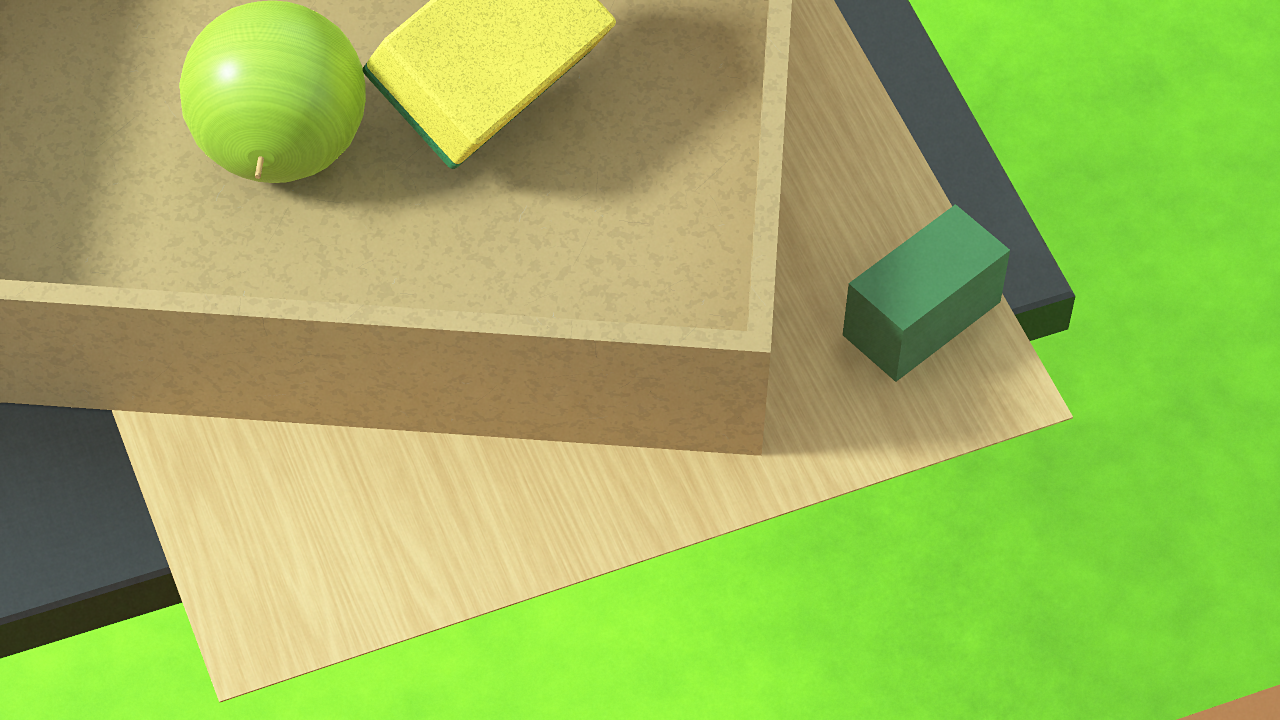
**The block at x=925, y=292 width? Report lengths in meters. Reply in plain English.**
That'd be about 0.05 m.

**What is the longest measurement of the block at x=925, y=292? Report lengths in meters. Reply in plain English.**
Best guess, 0.08 m.

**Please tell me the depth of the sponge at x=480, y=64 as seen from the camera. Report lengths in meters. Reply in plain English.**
Depth: 1.37 m.

